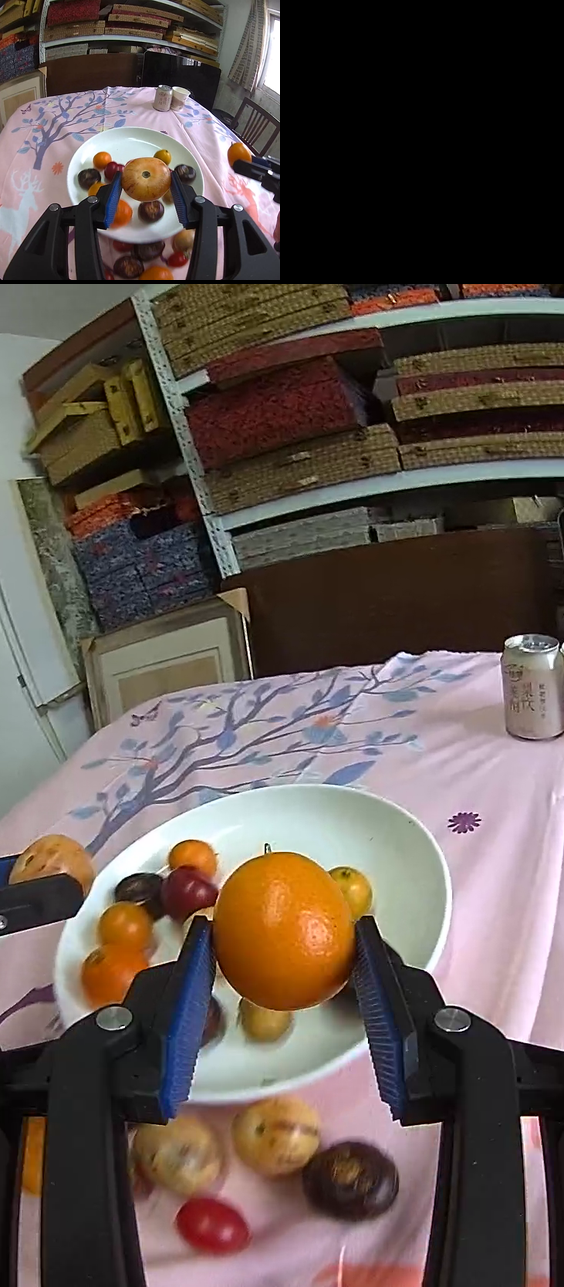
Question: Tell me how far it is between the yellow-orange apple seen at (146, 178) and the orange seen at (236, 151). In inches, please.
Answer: 4.7

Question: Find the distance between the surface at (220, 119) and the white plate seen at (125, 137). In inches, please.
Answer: 51.0

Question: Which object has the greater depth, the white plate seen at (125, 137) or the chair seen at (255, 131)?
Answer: chair

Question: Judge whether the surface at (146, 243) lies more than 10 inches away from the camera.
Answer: No

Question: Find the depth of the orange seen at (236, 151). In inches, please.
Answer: 5.2

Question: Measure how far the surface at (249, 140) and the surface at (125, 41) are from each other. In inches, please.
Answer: 52.8

